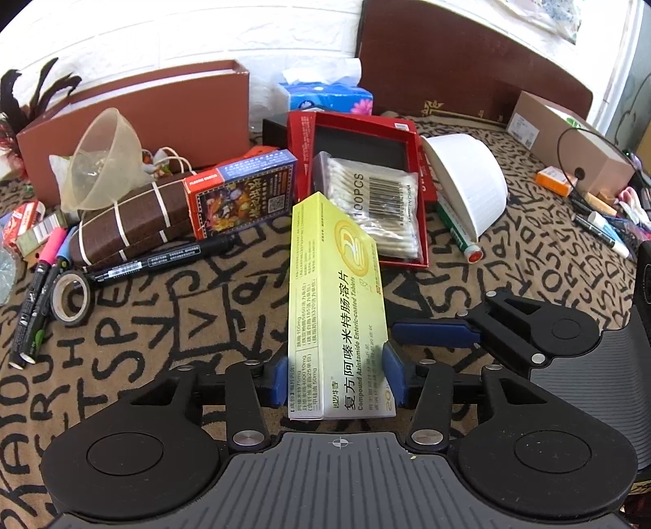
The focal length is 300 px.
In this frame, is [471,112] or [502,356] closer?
[502,356]

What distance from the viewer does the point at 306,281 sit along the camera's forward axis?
14.0cm

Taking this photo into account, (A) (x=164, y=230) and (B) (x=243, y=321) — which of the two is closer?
(B) (x=243, y=321)

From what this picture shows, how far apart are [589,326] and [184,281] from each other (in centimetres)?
26.5

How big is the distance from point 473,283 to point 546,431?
212 mm

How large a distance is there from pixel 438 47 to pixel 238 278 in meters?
0.548

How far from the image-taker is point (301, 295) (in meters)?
0.138

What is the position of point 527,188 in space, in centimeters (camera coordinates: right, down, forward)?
(30.4, -14.1, 40.4)

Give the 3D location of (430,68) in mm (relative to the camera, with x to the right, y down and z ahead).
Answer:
(176, -396, 460)

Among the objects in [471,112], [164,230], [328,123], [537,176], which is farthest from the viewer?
[471,112]

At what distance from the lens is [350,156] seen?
0.819ft

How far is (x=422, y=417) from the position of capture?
0.217 ft

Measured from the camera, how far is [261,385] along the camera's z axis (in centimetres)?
9.7

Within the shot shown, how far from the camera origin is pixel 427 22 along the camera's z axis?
1.258 feet

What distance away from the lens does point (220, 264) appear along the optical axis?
22.1 cm

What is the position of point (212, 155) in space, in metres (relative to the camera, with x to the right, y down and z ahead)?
(-0.139, -0.135, 0.300)

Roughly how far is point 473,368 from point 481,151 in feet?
0.589

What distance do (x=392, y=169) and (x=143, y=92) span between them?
25.2 cm

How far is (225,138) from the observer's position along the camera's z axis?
0.957 feet

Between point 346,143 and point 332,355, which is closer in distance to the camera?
point 332,355

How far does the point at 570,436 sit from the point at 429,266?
0.213 m

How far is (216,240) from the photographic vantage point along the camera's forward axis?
0.224 meters

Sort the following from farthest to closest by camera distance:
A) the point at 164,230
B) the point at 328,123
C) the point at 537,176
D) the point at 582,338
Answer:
the point at 537,176
the point at 328,123
the point at 164,230
the point at 582,338
